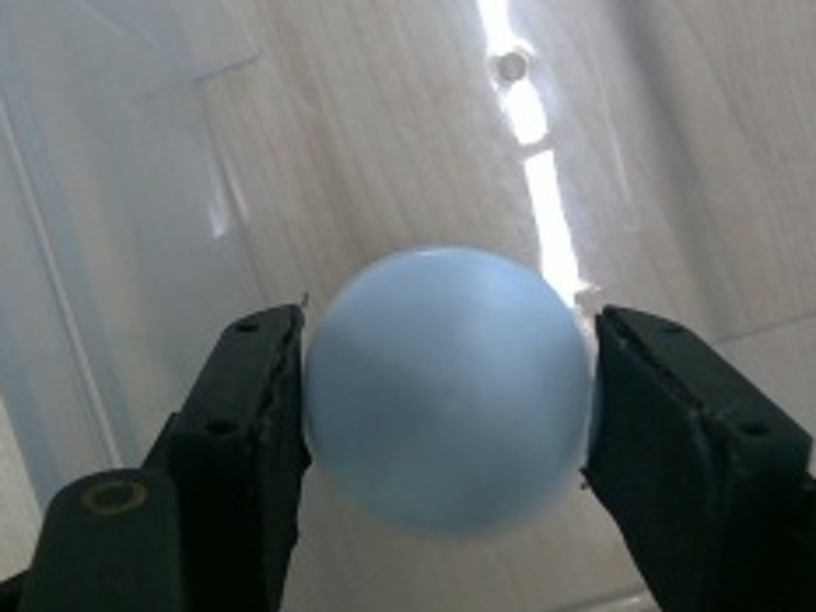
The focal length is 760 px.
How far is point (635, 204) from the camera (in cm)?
16.8
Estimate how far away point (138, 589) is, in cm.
5.9
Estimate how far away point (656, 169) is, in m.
0.167
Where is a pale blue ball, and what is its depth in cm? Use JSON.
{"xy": [450, 382], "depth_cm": 8.9}
